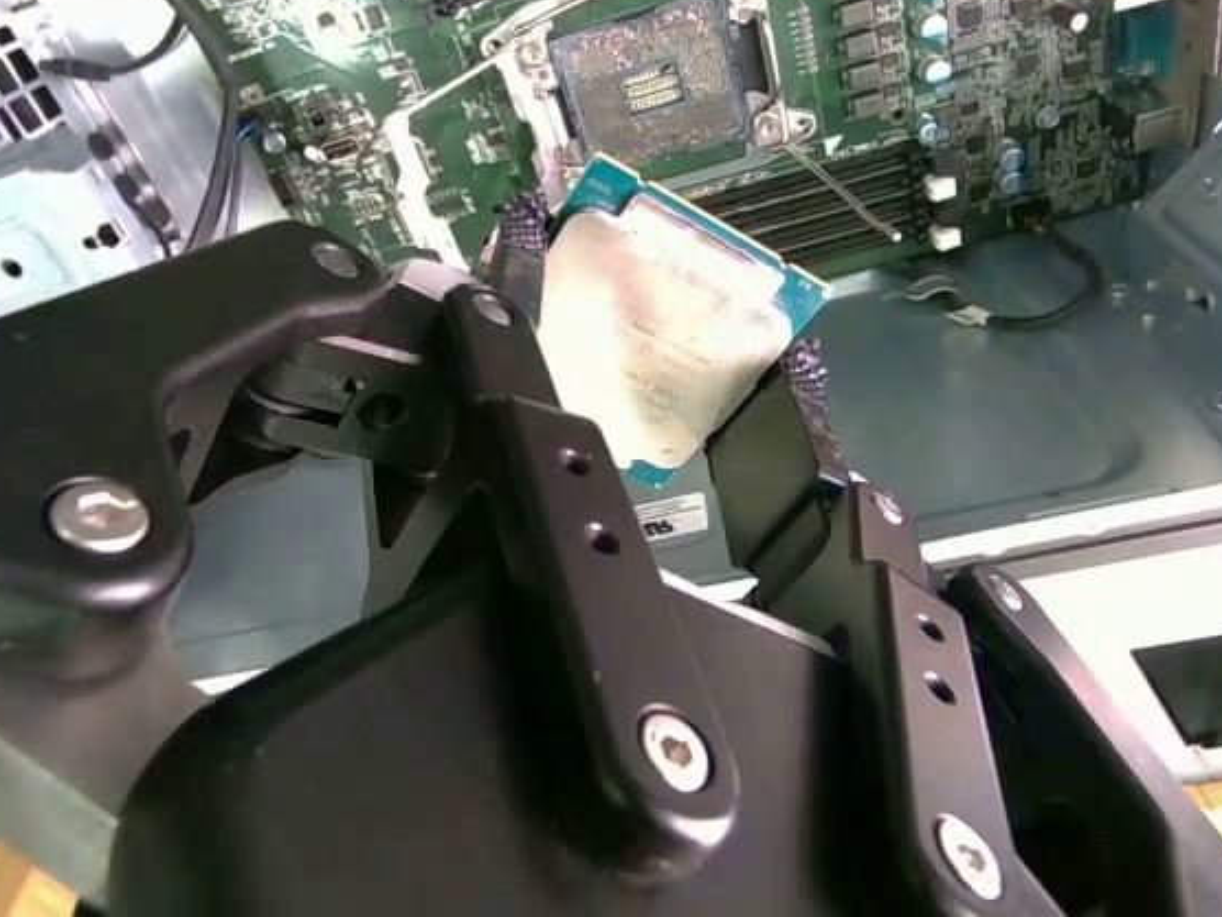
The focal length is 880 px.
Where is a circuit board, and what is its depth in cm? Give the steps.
Pixel: (456, 31)
Endpoints: (238, 68), (1148, 68)
Size in pixels = 1148 − 238 = 910 px
Real size ≈ 30.5 cm
Distance from the camera = focal length × real size ÷ size in pixels = 880 × 30.5 ÷ 910 = 29.5 cm
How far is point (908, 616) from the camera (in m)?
0.092
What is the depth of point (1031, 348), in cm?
27.7
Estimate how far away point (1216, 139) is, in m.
0.255
